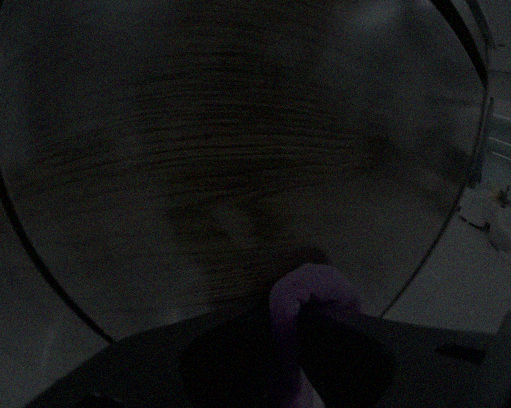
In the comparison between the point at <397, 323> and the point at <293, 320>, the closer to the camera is the point at <397, 323>.
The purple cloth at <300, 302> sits 8 centimetres from the camera.
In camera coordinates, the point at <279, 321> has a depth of 8 centimetres.
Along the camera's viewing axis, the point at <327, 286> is 9 centimetres out.
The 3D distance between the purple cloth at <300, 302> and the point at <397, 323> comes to 5 centimetres.
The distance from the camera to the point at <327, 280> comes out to 9 centimetres.
